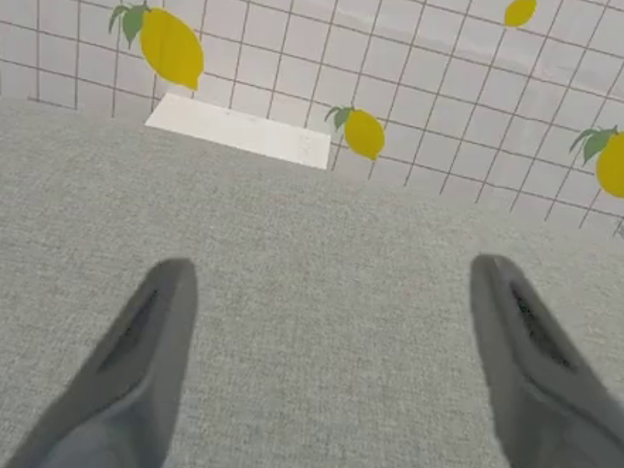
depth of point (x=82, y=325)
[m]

0.244 m

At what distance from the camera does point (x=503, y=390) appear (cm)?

10.1 cm

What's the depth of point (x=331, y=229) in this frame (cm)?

33.1 cm

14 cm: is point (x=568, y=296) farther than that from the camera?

Yes

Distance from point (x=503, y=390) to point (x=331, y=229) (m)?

0.232 m

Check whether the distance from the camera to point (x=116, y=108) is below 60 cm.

No

